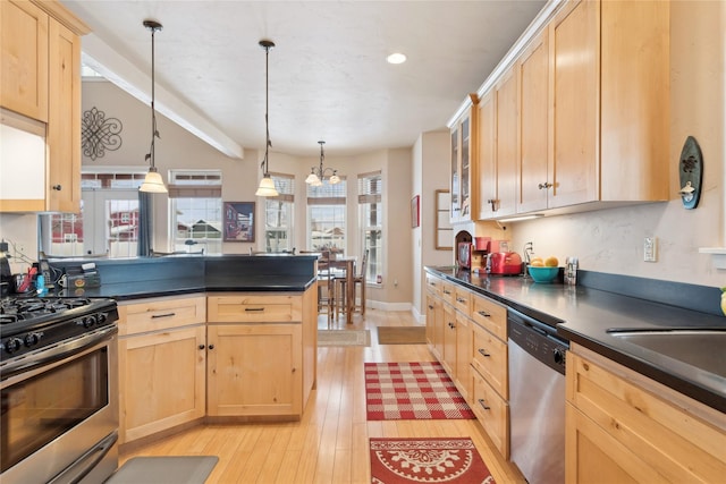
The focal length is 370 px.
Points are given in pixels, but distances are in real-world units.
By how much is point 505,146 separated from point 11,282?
125 inches

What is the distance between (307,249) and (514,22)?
5265mm

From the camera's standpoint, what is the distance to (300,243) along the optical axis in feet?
23.1

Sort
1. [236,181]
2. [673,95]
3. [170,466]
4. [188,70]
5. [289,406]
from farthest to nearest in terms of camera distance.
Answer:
1. [236,181]
2. [188,70]
3. [289,406]
4. [170,466]
5. [673,95]

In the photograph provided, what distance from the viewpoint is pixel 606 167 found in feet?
5.47

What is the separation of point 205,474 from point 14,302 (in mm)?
1249

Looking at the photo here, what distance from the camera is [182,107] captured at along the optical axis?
4.19 m

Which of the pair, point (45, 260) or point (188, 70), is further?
point (188, 70)

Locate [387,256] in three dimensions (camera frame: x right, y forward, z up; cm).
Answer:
(41, 627, -25)

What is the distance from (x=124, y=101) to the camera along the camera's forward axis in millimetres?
6344

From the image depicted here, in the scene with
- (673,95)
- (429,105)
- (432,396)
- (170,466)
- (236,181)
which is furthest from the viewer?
(236,181)

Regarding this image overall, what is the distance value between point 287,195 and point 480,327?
533 centimetres

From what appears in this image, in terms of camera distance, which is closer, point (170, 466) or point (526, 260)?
point (170, 466)

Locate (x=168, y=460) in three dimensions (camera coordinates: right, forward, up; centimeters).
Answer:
(-106, 203, -120)

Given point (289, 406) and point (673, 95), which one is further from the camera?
point (289, 406)

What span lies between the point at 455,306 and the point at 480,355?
0.58m

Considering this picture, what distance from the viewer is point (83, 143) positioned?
20.8 ft

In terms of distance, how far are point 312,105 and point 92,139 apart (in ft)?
14.9

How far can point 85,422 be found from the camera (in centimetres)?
166

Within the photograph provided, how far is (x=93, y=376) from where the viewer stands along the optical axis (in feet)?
5.69

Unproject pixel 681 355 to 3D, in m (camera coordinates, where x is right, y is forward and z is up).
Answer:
(0.86, 1.00, -0.31)

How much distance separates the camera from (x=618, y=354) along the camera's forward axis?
1013 mm

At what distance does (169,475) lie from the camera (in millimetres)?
1897
